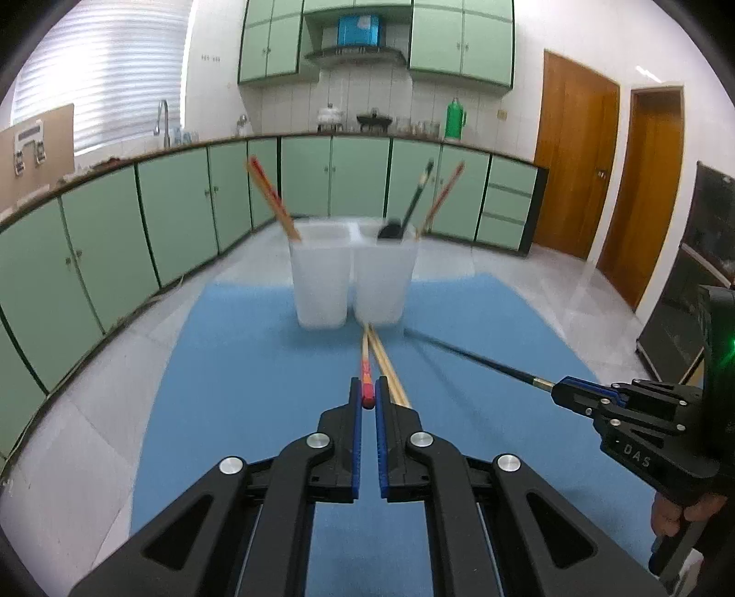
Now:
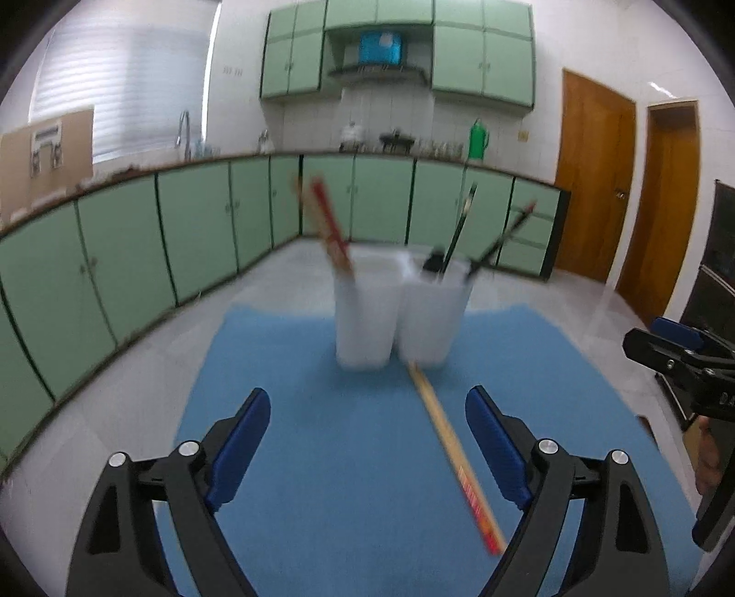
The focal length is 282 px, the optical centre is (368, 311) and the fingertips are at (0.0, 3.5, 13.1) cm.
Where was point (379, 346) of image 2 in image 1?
[333, 306]
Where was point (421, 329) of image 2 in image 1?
[371, 289]
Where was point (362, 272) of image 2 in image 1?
[312, 238]
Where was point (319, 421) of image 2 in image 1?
[278, 374]
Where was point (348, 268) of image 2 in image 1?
[297, 235]
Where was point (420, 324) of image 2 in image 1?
[369, 284]
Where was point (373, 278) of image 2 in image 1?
[322, 243]
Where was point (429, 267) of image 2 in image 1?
[386, 235]
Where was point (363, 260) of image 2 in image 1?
[315, 228]
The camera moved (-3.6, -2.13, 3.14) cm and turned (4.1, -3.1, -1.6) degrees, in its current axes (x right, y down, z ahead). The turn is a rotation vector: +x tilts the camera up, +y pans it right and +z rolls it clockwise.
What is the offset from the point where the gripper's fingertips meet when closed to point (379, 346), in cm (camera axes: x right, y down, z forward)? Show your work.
In image 1: (333, 306)
Lens distortion: small
Corrected for the turn = (333, 306) rotated by (-4.1, 3.1, 1.6) degrees = (348, 325)
Disparity in x = 348 - 379 = -31 px
Pixels from centre = 348 - 368 = -20 px
Depth = (focal length × move right - pixels from centre × move ahead) / disparity = (282 × (-3.6) - (-20) × 3.14) / (-31) = (-1015.2 - (-62.8)) / (-31) = -952.4 / (-31) = 30.7 cm
Right of the camera = (x - centre x) × depth / focal length = (379 - 368) × 30.7 / 282 = 1.2 cm
Down from the camera = (y - centre y) × depth / focal length = (346 - 311) × 30.7 / 282 = 3.8 cm
Offset = (right, down, depth) - fingertips = (1.2, 3.8, 30.7) - (0.0, 3.5, 13.1) = (1.2, 0.3, 17.6) cm
Between the fingers? no
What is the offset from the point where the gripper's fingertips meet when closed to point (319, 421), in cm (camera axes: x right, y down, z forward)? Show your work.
In image 1: (278, 374)
Lens distortion: too large to triangulate
Depth ≈ 26.0 cm
Right of the camera ≈ -4.7 cm
Down from the camera ≈ 10.8 cm
Offset = (right, down, depth) - fingertips = (-4.7, 10.8, 26.0) - (0.0, 3.5, 13.1) = (-4.7, 7.3, 12.9) cm
Between the fingers? no
